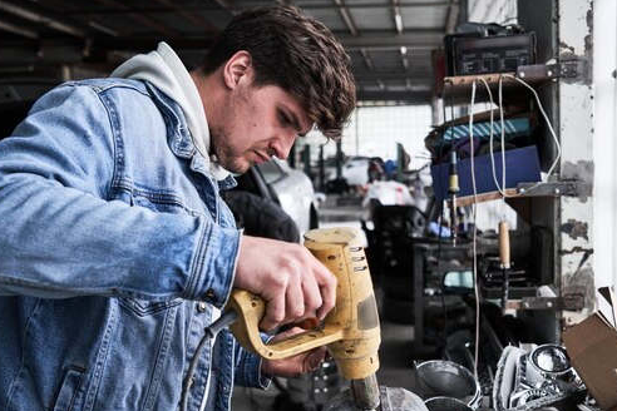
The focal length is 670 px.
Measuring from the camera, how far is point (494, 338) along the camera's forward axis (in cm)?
297

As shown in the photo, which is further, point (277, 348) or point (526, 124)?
point (526, 124)

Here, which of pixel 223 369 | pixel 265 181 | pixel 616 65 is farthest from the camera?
pixel 265 181

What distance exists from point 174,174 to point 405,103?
69.4 feet

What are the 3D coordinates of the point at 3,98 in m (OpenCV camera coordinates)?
(-1.69, -0.59, 3.74)

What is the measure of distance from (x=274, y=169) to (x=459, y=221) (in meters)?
1.98

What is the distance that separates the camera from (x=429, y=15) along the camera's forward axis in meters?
10.0

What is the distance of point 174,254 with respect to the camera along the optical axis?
3.03ft

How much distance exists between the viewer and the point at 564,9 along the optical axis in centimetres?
245

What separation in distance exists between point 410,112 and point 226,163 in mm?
22565

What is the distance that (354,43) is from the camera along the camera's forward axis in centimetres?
1042

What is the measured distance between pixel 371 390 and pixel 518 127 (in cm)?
175

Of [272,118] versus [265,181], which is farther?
[265,181]

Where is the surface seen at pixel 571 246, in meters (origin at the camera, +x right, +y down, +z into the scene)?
(1.01, 0.16, 2.55)

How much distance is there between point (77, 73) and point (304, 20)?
758 cm

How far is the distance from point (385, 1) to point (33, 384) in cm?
862

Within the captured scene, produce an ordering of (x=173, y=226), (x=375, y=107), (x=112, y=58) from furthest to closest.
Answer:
(x=375, y=107), (x=112, y=58), (x=173, y=226)

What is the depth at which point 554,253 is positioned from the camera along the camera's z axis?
2604 millimetres

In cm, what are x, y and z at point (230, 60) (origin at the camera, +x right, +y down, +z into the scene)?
(-15, -28, 131)

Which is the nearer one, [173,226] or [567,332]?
[173,226]

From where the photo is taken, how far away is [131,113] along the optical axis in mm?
1146

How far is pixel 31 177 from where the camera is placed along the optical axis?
0.93m

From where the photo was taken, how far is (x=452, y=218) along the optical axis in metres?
2.99
